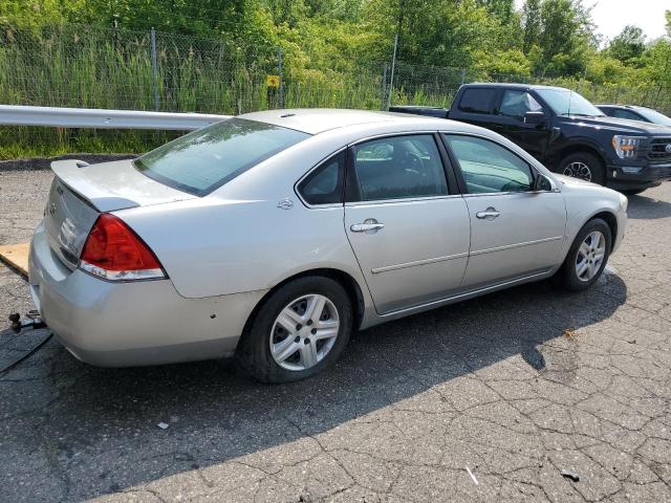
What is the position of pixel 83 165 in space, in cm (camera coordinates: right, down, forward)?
(-166, -57, 361)

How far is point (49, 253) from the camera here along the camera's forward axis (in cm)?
301

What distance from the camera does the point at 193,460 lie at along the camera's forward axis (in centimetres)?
254

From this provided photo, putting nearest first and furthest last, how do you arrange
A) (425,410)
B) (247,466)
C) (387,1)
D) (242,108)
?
(247,466)
(425,410)
(242,108)
(387,1)

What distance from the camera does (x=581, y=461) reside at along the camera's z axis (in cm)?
275

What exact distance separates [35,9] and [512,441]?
12170mm

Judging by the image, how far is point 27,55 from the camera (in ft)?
30.1

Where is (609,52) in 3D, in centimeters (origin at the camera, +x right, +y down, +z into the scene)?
(2640, -1913, 5259)

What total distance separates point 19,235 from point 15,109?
3.42m

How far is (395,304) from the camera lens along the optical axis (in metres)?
3.58

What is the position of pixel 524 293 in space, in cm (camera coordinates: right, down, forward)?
(170, 38, 489)

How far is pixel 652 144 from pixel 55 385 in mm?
9293

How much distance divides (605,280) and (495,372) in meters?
2.56

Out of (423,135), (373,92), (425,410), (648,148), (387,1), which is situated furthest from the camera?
(387,1)

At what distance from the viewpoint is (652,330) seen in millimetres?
4340

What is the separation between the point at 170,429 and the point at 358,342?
149cm

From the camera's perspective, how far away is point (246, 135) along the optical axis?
3547mm

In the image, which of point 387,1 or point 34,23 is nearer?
point 34,23

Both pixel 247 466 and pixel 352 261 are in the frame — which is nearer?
pixel 247 466

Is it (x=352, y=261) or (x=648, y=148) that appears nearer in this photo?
(x=352, y=261)

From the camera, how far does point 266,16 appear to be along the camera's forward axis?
14.2m

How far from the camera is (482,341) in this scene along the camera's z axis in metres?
3.96

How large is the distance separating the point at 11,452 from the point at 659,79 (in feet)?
113
